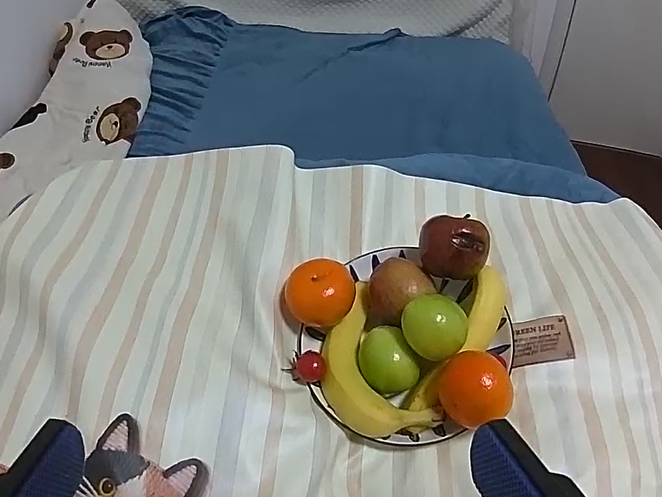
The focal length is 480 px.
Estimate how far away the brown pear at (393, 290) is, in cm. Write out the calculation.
Actual size ≈ 6.2 cm
Edges: (367, 314), (419, 268)
Apparent size = sqrt((419 - 367)^2 + (314 - 268)^2) = 69 px
Distance from the camera = focal length * actual size / apparent size = 480 * 6.2 / 69 = 43.1 cm
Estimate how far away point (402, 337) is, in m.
0.393
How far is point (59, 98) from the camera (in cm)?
113.7
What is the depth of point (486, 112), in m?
1.141
